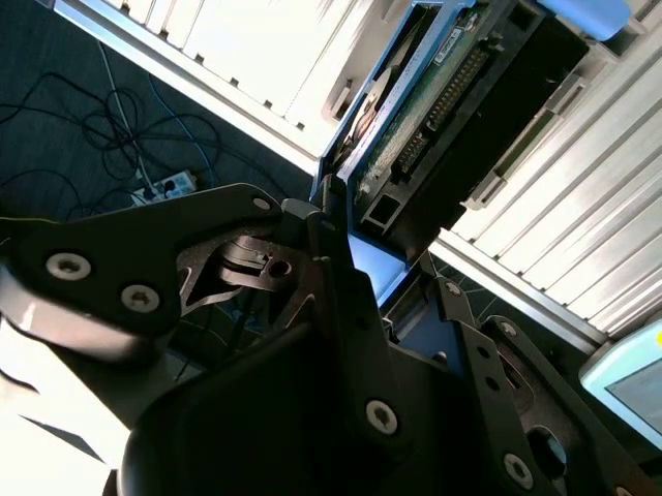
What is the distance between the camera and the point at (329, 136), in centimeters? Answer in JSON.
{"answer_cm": 43.7}
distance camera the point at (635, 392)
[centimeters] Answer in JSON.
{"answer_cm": 53.8}
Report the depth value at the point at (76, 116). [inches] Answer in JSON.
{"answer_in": 50.4}
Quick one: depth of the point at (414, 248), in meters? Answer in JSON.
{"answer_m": 0.140}
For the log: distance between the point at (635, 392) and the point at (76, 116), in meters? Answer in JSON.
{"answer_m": 1.542}
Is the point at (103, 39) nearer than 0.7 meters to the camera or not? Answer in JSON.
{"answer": true}
